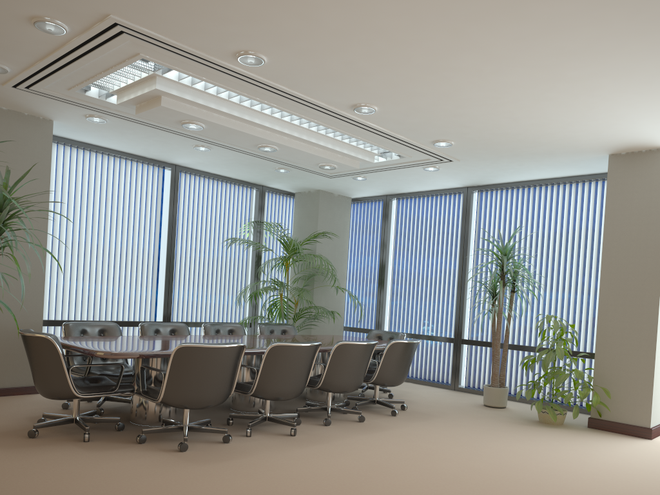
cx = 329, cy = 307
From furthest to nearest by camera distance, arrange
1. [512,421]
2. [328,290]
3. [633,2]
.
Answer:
[328,290]
[512,421]
[633,2]

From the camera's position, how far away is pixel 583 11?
3343 mm

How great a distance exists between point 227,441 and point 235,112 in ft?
9.99

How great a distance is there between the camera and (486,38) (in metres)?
3.75

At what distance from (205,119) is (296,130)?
104 cm

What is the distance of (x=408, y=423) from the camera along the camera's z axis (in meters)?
6.00

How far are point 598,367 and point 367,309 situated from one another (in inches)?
170

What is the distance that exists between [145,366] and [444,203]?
5770 millimetres

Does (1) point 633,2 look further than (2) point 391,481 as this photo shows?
No

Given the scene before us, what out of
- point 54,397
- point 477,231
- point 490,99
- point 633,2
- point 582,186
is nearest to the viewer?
point 633,2

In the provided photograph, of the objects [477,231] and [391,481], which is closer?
[391,481]

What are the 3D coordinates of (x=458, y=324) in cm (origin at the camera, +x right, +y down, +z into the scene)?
(192, 25, 848)

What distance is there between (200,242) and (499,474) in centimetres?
592

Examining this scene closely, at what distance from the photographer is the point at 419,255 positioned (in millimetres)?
9175

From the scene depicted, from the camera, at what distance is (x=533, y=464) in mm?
4689

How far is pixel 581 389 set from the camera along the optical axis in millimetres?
7380

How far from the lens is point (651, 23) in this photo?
11.3 ft

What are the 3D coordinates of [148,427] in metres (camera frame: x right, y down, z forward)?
(-1.64, 1.08, 5.15)

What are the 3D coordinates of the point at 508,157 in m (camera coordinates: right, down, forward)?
(2.09, -1.77, 6.67)

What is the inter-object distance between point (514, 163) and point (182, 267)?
484 cm

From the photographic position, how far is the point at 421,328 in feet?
29.7

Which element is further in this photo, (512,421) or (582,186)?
(582,186)

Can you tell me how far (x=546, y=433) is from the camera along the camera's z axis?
5.91 metres
